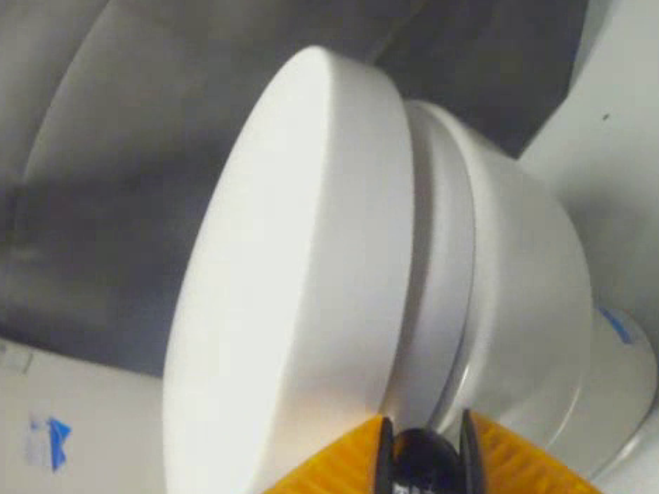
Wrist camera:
1. Which of the spot at [285, 11] and the spot at [613, 275] is the camera farther from?
the spot at [285, 11]
2. Measure the spot at [285, 11] to the spot at [148, 42], straight line. Give it in inches.
approx. 7.4 inches
3. Please report the distance between the lens and the spot at [80, 324]. Give it in inches.
approx. 31.0 inches
4. Ranking the spot at [127, 410] and the spot at [455, 69] by distance from the camera, which comes out farther?
the spot at [455, 69]
5. distance from camera to the spot at [148, 42] in inches?
approx. 20.7 inches
6. what is distance of the spot at [198, 14] to the camera
Give it in inches.
approx. 20.3 inches
